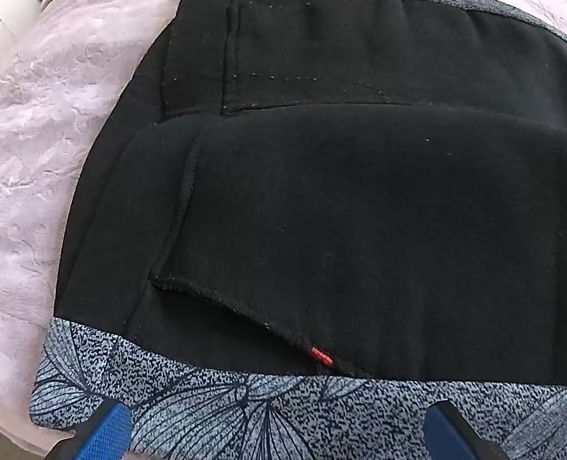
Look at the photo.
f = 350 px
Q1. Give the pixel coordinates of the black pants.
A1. (388, 231)

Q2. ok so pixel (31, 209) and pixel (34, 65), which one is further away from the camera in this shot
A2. The farther one is pixel (34, 65).

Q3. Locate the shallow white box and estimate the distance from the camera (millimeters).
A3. I can't spot any shallow white box.

